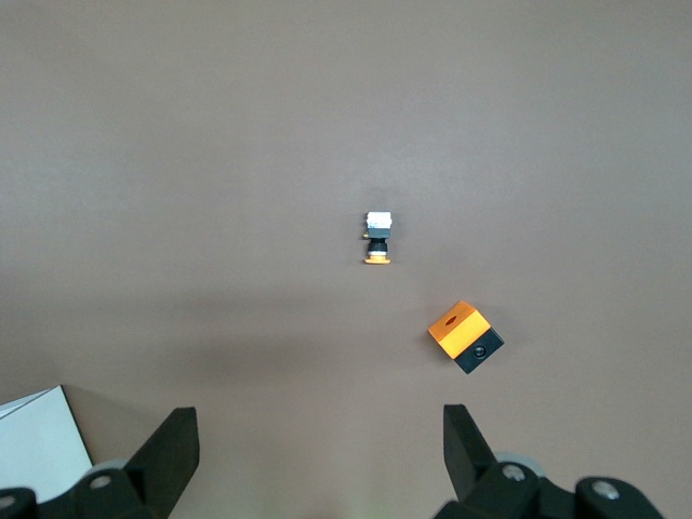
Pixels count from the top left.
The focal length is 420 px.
pixel 471,244 depth (from camera) ... 65.2 centimeters
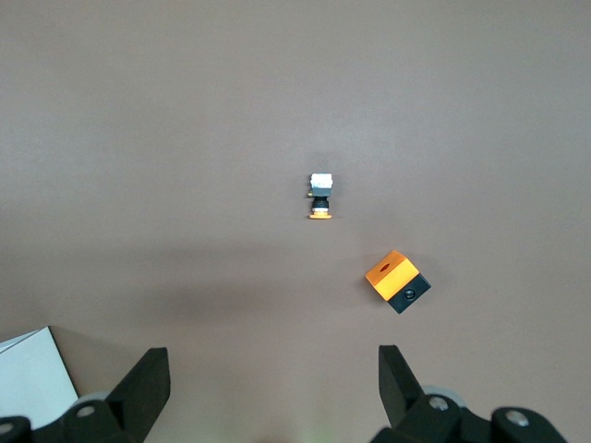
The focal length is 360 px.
pixel 36,305 depth (from camera) ... 64.6 centimeters
